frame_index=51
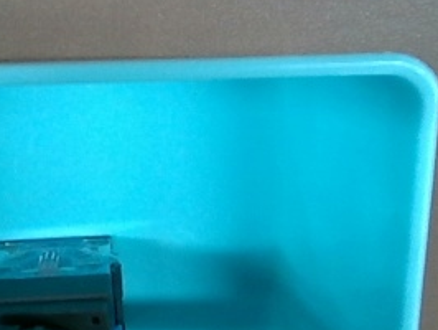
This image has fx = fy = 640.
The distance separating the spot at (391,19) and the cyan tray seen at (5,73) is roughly 11.4 centimetres.
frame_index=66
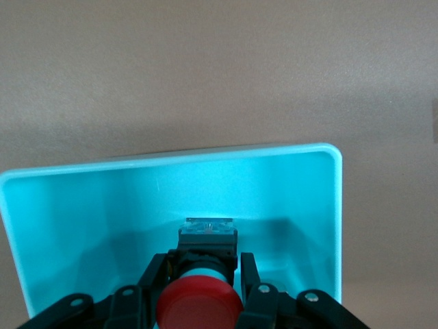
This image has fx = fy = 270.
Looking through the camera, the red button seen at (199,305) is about 11.0 centimetres away.
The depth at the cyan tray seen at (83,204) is 16.2 centimetres.
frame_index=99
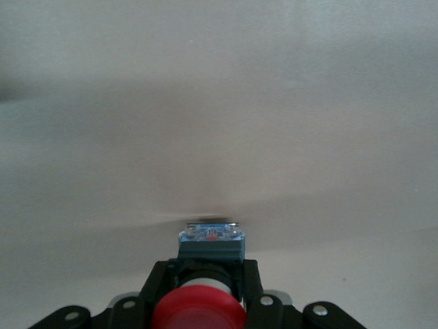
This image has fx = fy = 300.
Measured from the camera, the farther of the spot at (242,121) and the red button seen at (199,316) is the spot at (242,121).
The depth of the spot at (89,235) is 19.3 centimetres.
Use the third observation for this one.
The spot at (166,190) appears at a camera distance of 18.7 centimetres.
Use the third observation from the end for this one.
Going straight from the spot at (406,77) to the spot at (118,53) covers 8.4 centimetres.
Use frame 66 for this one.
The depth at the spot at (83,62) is 16.7 centimetres.
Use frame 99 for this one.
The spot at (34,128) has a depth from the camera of 16.8 centimetres.
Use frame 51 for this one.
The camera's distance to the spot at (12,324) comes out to 13.3 centimetres.
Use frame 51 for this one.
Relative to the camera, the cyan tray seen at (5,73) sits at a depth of 10.0 centimetres.
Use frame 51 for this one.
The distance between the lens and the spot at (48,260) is 16.3 centimetres.
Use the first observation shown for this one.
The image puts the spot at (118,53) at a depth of 16.7 centimetres.
